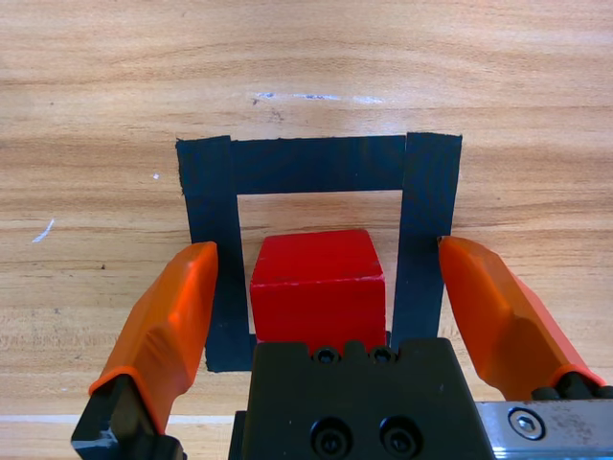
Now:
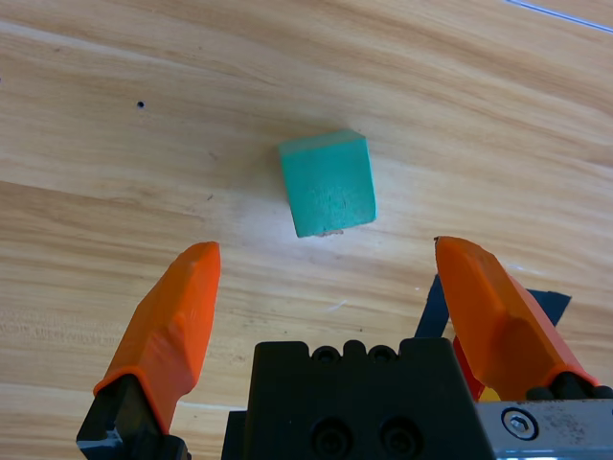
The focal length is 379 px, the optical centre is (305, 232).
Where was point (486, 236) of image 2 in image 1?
[230, 45]
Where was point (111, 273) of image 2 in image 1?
out of view
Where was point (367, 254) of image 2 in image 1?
[41, 130]
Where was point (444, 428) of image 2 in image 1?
on the gripper
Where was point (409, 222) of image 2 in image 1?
[79, 53]
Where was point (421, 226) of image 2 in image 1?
[104, 55]
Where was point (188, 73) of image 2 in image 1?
out of view
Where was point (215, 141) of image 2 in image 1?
out of view
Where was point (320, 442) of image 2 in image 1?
on the gripper
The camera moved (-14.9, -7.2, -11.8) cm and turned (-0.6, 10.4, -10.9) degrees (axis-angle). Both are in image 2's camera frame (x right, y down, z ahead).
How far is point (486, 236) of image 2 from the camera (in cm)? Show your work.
In image 1: (230, 45)
Lens distortion: small
Without the rotation = (230, 45) rotated by (0.6, -10.4, 10.9) degrees = (195, 13)
Parallax in x = 195 - 486 = -291 px
Pixels from centre = 195 - 305 = -110 px
Depth = (focal length * move right - pixels from centre * move ahead) / parallax = (379 * (-14.9) - (-110) * (-11.8)) / (-291) = (-5647.1 - 1298) / (-291) = -6945.1 / (-291) = 23.9 cm
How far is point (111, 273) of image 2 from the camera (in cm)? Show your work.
In image 1: out of view, so can't triangulate
Estimated depth ≈ 22.5 cm
